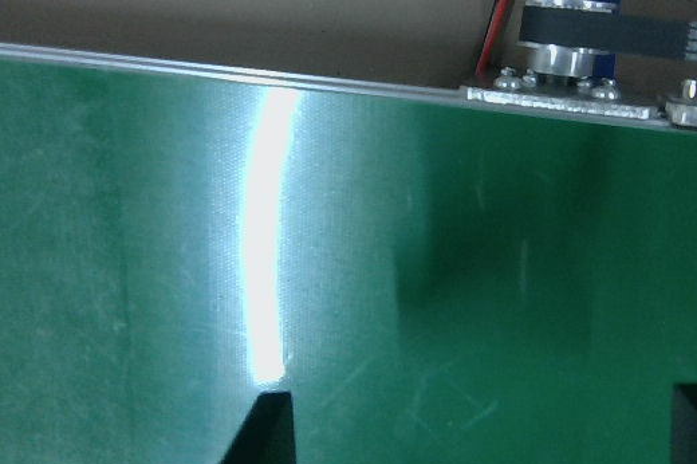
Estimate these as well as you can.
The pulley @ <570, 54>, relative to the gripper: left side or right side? Right, as far as I can tell.
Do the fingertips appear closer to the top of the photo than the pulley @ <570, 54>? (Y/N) N.
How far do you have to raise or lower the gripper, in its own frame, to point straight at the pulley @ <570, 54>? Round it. Go 9 cm up.
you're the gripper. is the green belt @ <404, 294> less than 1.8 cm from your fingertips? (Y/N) N
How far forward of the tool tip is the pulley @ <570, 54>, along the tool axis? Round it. 2 cm more.
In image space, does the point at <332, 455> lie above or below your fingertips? The point at <332, 455> appears below the fingertips in the image.
